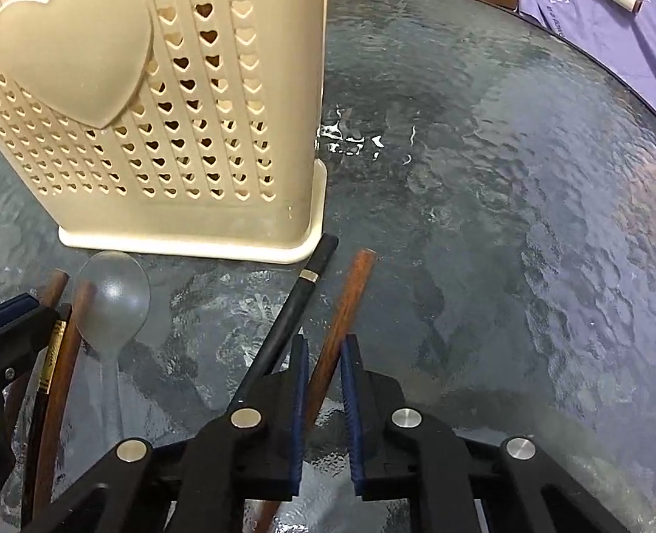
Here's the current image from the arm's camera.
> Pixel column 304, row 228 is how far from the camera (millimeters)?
146 millimeters
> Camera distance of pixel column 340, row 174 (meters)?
0.184 meters
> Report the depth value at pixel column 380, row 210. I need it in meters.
0.172 meters
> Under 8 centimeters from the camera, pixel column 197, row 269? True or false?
false
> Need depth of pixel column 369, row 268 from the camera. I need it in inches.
6.1 inches
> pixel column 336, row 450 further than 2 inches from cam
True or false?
true
